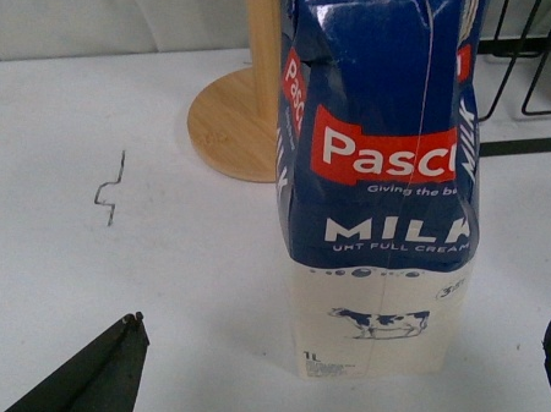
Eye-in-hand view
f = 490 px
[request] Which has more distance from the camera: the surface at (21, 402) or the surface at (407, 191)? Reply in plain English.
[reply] The surface at (407, 191), I'd say.
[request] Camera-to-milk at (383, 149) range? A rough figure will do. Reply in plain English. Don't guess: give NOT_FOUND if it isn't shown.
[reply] Around 0.11 m.
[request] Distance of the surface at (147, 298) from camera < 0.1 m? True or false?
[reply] False.
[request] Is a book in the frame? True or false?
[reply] False.
